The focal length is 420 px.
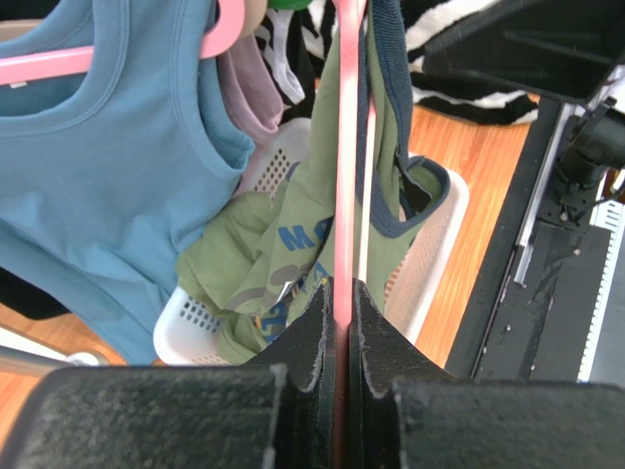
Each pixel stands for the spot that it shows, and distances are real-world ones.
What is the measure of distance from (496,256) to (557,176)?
6.16 inches

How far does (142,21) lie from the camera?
0.911 ft

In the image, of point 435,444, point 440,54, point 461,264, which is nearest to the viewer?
point 435,444

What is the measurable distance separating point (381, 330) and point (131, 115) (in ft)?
1.026

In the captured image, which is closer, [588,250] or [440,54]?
[440,54]

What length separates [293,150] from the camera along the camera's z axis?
0.586m

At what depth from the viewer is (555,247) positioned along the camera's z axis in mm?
564

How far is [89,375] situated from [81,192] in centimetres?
43.9

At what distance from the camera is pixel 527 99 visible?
0.641 m

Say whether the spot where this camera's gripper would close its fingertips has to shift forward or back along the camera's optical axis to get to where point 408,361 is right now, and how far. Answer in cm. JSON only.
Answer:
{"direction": "back", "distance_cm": 7.0}

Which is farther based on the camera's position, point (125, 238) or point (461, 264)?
point (461, 264)

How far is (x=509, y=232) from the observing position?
1.935ft

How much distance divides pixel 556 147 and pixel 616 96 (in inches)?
6.59

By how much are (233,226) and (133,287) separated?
144 millimetres

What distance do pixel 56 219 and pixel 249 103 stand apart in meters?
0.225

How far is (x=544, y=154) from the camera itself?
628 mm

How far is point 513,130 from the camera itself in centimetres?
65.2

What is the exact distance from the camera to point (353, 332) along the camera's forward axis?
97 mm

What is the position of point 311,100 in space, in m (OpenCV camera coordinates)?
(0.000, -0.178, 0.565)

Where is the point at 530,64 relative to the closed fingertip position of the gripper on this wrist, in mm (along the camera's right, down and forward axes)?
(91, -100, 41)

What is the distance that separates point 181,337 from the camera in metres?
0.485

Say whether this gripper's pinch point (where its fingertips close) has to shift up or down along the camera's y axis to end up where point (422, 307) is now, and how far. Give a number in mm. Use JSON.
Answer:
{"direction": "down", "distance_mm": 59}

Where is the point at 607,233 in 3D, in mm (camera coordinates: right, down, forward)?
(418, -1, 563)

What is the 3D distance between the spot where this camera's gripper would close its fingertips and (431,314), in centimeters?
43.7

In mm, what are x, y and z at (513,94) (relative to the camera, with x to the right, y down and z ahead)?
(319, -222, 644)

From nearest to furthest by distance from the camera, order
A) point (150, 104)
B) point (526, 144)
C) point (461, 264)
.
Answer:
1. point (150, 104)
2. point (461, 264)
3. point (526, 144)

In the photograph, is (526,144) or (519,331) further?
(526,144)
